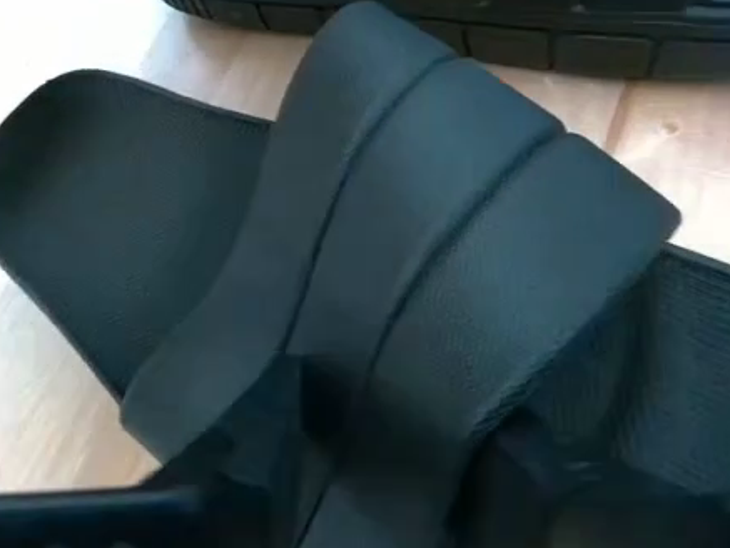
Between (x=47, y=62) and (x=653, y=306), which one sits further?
(x=47, y=62)

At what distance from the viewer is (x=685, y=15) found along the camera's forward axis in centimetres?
14.6

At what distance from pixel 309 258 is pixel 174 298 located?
0.218 ft

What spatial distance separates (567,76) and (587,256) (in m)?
0.11

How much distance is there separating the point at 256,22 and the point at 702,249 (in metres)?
0.17

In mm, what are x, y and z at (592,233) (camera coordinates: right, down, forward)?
(37, -7, 91)

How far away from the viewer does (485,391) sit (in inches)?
3.40

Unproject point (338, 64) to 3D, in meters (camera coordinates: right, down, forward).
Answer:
(-0.006, -0.043, 0.110)

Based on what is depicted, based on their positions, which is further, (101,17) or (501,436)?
(101,17)

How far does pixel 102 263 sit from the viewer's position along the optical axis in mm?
166

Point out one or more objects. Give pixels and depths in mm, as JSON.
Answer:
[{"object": "ribbed strap", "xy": [448, 263], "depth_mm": 93}]

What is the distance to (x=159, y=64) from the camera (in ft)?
0.75

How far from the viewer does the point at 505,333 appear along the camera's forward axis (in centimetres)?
8.7

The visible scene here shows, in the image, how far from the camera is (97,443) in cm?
16.6

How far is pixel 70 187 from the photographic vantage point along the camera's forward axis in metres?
0.18

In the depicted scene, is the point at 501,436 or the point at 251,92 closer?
the point at 501,436

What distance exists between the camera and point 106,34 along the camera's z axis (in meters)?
0.24

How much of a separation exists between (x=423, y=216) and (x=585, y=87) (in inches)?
4.36
